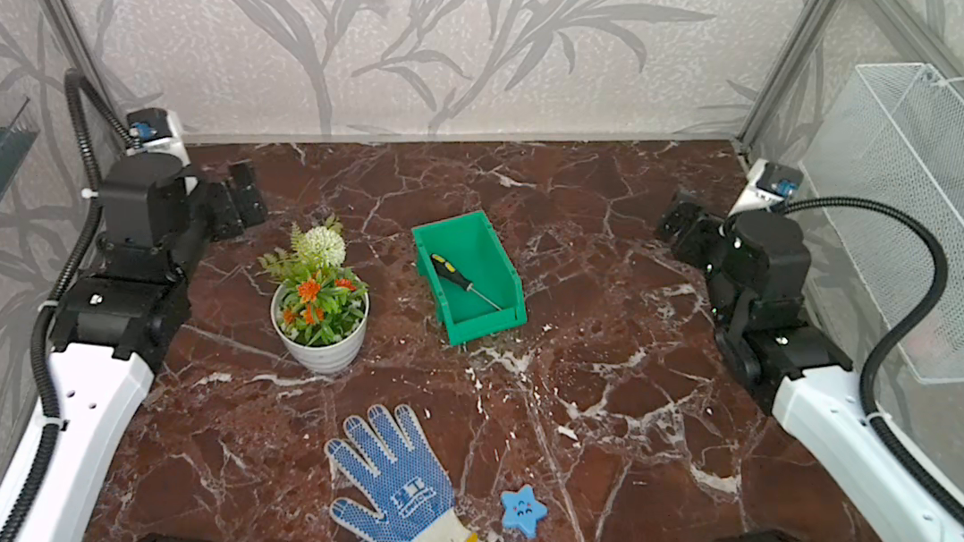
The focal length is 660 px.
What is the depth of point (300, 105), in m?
1.224
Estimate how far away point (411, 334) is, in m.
0.978
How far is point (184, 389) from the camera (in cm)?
92.5
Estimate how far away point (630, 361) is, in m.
0.958
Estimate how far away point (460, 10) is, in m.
1.077
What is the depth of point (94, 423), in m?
0.448
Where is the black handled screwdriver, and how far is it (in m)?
(447, 268), 1.029 m
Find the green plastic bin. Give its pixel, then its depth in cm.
(467, 270), 105.3 cm
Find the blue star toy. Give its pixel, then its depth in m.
(523, 509), 0.811 m
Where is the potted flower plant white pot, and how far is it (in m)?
(318, 308), 0.824 m
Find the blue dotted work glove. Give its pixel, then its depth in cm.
(415, 514), 81.9 cm
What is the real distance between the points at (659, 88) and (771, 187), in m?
0.574
